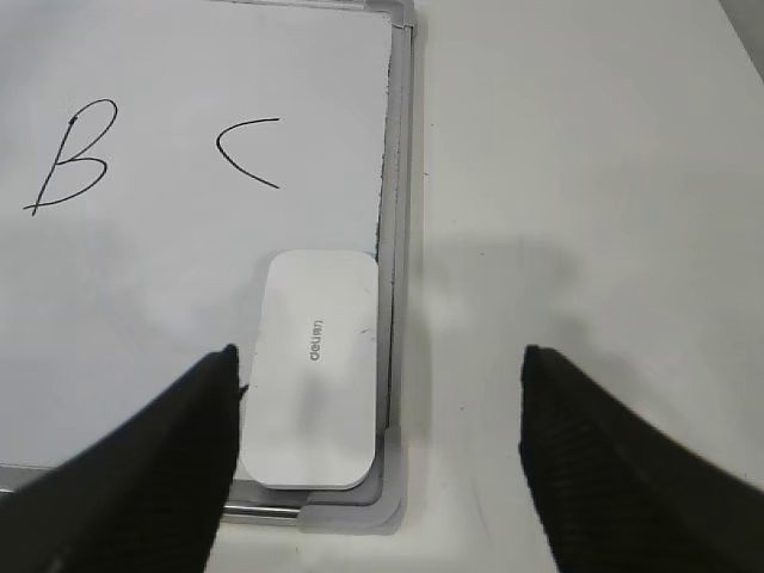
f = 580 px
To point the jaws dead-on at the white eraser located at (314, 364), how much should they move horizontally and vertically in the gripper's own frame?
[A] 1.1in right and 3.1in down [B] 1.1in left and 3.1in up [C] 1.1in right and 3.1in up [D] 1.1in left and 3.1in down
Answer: [D]
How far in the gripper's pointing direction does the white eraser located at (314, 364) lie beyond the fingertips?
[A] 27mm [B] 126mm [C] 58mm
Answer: [B]
